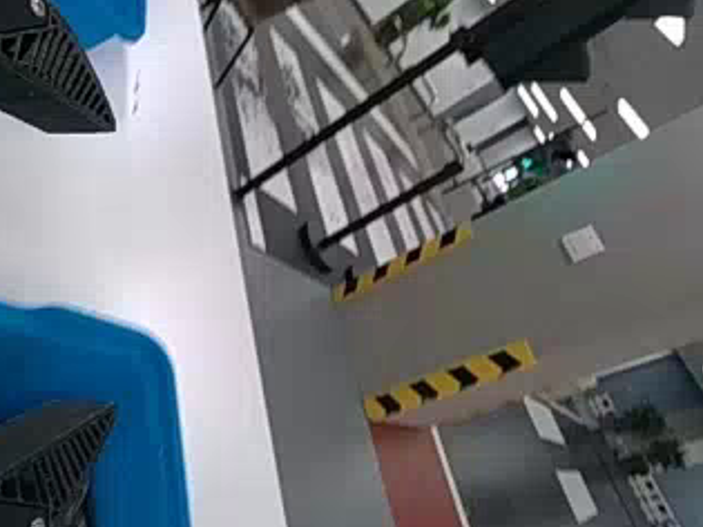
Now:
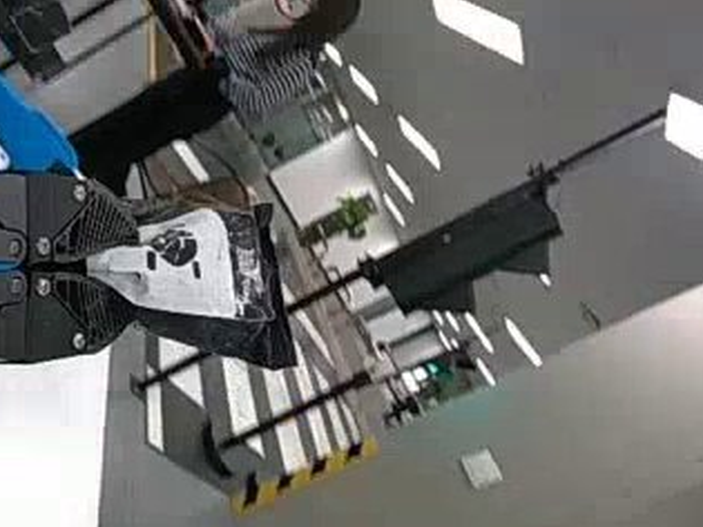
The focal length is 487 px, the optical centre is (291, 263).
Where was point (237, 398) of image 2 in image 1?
[327, 203]
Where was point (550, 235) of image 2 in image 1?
out of view
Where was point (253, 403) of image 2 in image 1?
[342, 206]
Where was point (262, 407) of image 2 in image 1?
[351, 210]
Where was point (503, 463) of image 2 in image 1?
[606, 237]
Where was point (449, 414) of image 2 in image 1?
[553, 190]
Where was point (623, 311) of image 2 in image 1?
out of view
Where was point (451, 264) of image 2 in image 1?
[563, 20]
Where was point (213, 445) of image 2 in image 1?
[310, 245]
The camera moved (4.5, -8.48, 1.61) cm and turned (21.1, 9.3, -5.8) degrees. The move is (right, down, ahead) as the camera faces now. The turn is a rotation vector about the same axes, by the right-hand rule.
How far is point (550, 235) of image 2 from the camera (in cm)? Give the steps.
Same point in image 1: out of view, so can't triangulate
Estimated depth ≈ 190.6 cm
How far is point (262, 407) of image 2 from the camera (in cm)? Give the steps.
Same point in image 1: (351, 210)
Lens distortion: small
Without the rotation = (351, 210) rotated by (-21.1, -9.3, 5.8) degrees = (267, 395)
Parallax in y = 395 - 407 = -12 px
Pixels from centre = 395 - 263 = 132 px
Depth = (focal length · move down - pixels from centre · move ahead) / parallax = (487 · (-8.48) - 132 · 1.61) / (-12) = (-4129.76 - 212.52) / (-12) = -4342.28 / (-12) = 361.9 cm
